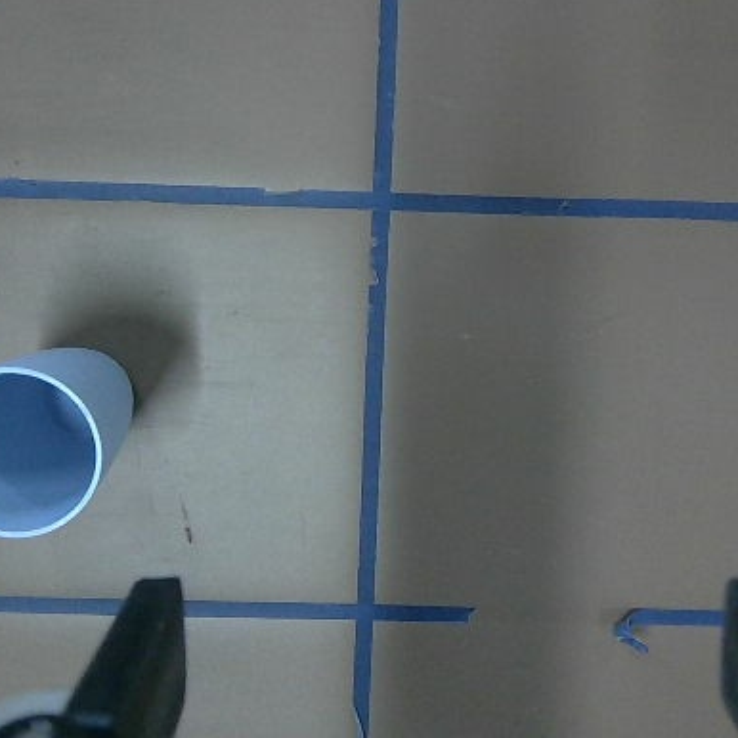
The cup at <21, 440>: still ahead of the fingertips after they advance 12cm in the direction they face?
yes
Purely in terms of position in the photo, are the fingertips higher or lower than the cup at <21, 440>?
lower
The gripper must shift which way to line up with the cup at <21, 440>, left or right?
left
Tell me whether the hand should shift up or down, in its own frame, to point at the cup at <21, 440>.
down
